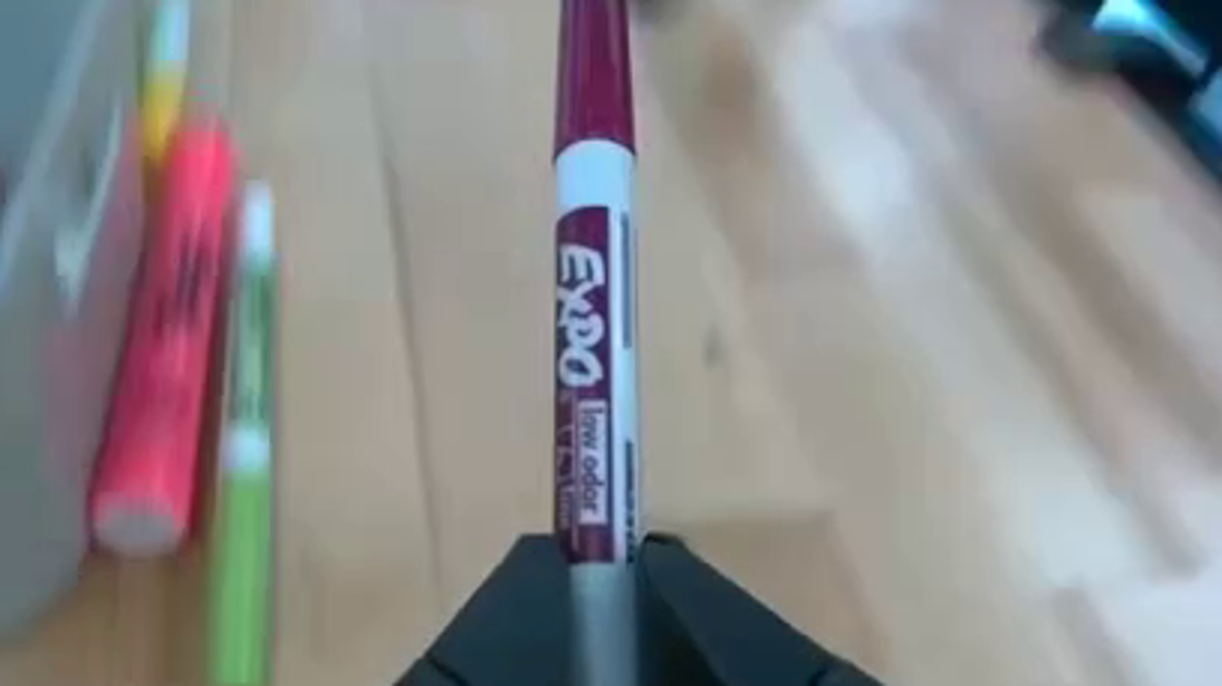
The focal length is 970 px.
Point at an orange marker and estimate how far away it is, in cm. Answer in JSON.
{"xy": [145, 468], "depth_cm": 18.9}
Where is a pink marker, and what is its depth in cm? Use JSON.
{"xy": [600, 432], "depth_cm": 10.2}
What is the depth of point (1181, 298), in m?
0.290
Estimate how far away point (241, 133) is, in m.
0.285
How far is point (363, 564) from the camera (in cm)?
20.2
